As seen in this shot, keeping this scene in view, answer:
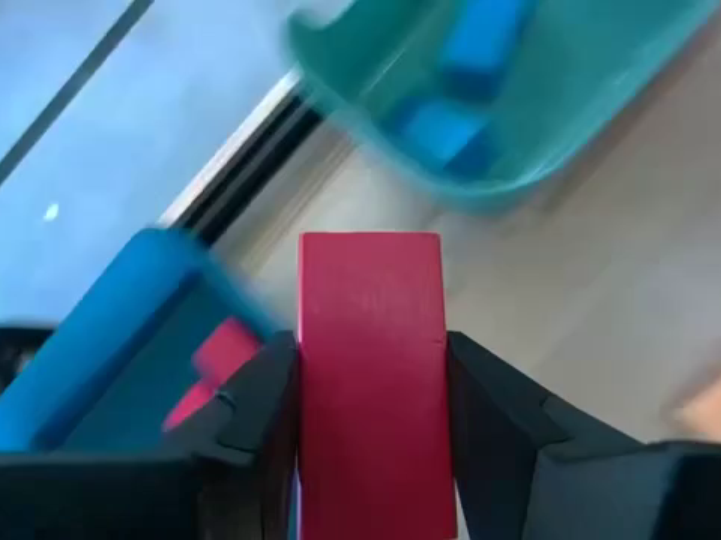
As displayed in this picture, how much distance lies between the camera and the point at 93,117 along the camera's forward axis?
1210 mm

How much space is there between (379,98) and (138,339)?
8.12 inches

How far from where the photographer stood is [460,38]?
0.818ft

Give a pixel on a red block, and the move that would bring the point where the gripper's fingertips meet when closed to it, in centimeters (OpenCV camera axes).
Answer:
[368, 377], offset (-0.1, 0.0, -1.8)

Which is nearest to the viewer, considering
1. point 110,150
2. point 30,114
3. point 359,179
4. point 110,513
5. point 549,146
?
point 110,513

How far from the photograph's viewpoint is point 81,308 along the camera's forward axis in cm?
24.1

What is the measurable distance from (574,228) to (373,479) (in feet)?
0.67

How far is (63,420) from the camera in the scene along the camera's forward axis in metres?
0.29

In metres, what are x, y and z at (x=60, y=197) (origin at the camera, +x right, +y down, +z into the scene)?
(-0.766, -0.186, 1.184)

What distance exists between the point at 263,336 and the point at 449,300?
4.12 inches

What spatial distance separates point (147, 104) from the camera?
46.17 inches

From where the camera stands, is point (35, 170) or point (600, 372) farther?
point (35, 170)

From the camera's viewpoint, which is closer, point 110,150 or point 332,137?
point 332,137

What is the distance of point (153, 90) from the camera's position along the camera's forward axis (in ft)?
3.86

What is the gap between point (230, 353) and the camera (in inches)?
9.81

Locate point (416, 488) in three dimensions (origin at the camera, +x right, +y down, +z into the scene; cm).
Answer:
(1.0, 4.0, 8.8)

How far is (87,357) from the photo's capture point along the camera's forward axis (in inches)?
10.54

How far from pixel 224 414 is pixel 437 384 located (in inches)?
1.68
